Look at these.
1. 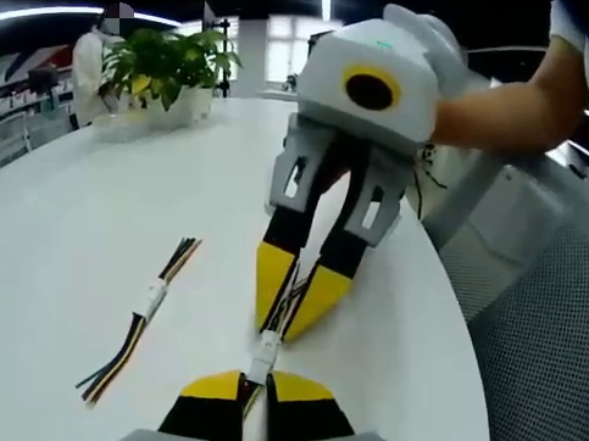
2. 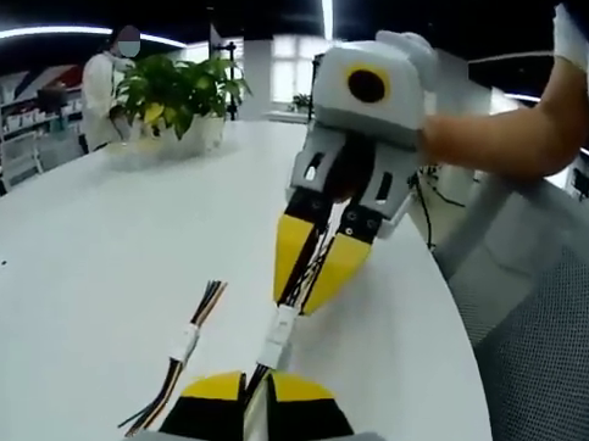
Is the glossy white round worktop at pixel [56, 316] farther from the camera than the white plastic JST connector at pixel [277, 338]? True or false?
true

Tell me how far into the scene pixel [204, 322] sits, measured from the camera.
about 0.184 m

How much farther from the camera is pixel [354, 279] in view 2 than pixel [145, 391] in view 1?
0.156 m

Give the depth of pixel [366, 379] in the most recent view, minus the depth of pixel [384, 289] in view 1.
-0.046 m

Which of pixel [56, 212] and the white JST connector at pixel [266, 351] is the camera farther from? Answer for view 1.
pixel [56, 212]

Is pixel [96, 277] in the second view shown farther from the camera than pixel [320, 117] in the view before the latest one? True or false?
true

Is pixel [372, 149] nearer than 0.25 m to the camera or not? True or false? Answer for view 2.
true

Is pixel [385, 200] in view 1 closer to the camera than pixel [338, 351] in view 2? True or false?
true

